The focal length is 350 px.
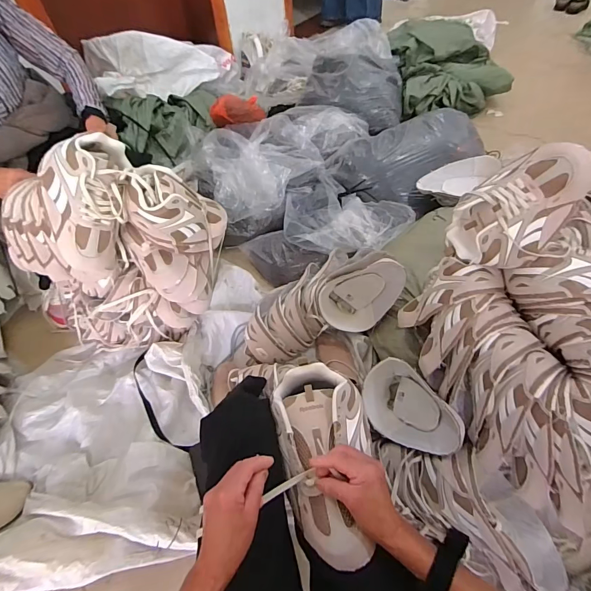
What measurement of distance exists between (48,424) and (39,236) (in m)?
0.495

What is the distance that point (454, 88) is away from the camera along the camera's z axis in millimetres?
1531

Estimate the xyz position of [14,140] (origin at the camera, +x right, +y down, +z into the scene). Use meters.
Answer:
(-0.720, -0.399, 0.896)

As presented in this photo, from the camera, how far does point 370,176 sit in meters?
1.205

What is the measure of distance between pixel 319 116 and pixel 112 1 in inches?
54.53

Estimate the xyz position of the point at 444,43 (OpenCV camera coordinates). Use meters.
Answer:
(0.676, -1.146, 1.545)

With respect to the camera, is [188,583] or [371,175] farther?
[371,175]

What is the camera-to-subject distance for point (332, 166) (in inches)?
50.94

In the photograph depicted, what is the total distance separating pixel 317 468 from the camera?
1.541 feet

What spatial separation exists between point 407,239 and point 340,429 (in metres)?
0.697

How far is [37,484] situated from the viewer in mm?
824

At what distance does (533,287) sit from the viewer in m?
0.627

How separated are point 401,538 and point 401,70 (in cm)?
180.9

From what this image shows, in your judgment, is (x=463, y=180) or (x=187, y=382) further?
(x=463, y=180)

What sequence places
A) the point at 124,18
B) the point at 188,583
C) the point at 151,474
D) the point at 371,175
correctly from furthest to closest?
the point at 124,18
the point at 371,175
the point at 151,474
the point at 188,583

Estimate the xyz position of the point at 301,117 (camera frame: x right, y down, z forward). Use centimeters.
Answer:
(2.4, -68.2, 131.5)

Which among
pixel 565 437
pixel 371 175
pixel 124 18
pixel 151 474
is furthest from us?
pixel 124 18

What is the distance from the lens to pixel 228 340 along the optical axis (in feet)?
3.339

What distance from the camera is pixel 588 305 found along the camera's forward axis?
582 millimetres

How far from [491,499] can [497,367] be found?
27.8 centimetres

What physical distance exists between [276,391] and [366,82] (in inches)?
55.26

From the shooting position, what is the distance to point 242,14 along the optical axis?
6.390 feet

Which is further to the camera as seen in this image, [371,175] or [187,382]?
[371,175]
